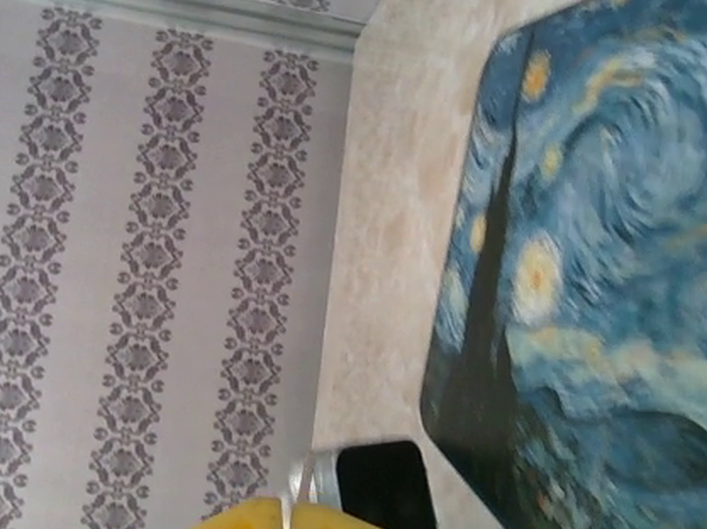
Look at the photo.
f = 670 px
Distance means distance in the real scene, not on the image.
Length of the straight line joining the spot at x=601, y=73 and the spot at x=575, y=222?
3.3 cm.
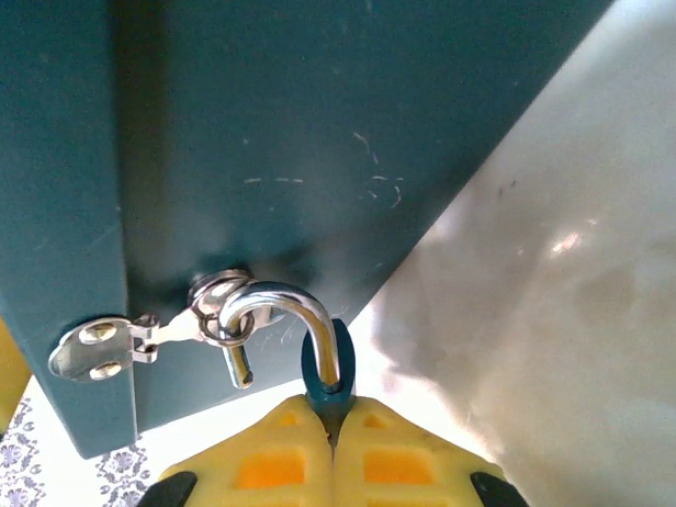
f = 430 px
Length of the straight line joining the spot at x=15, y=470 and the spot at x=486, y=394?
73.7 cm.
